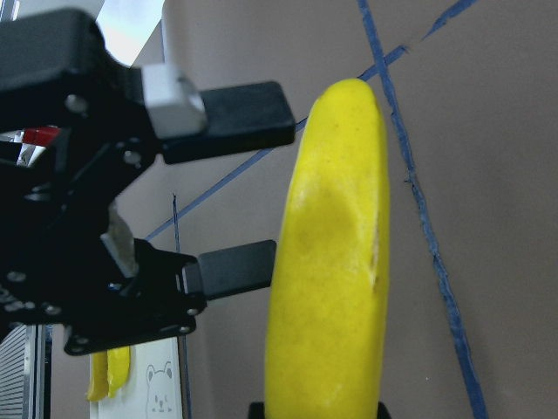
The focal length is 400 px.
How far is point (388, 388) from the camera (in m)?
0.32
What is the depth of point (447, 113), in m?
0.30
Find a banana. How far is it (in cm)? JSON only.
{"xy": [330, 283], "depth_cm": 12.4}
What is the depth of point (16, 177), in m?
0.12
